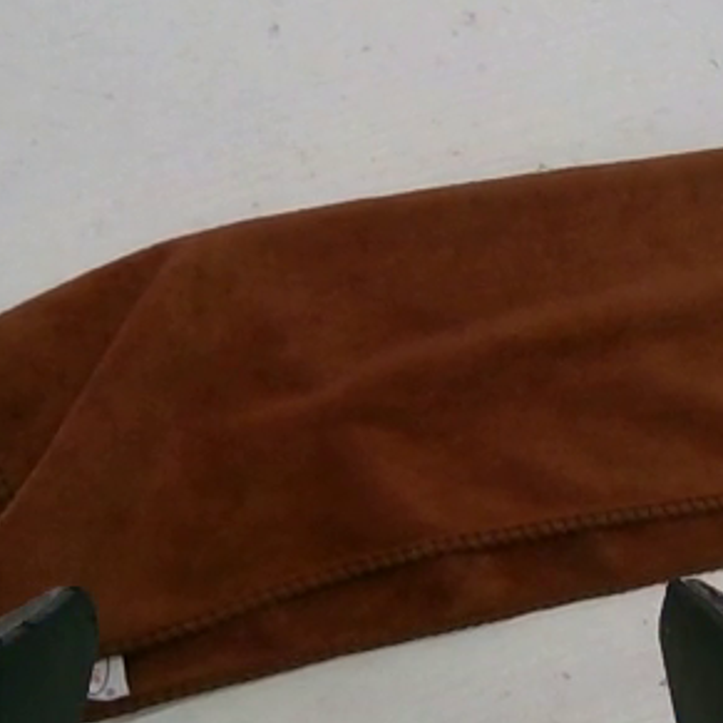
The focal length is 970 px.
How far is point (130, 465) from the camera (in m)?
0.307
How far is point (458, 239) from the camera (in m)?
0.342
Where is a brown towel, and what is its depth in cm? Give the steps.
Location: (321, 433)
Endpoints: (533, 178), (622, 586)
Span in the image = sqrt((622 - 533)^2 + (586 - 178)^2) = 418 px
True span ≈ 14.8 cm
Depth = focal length * true span / span in the image = 970 * 14.8 / 418 = 34.3 cm
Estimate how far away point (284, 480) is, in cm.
31.3
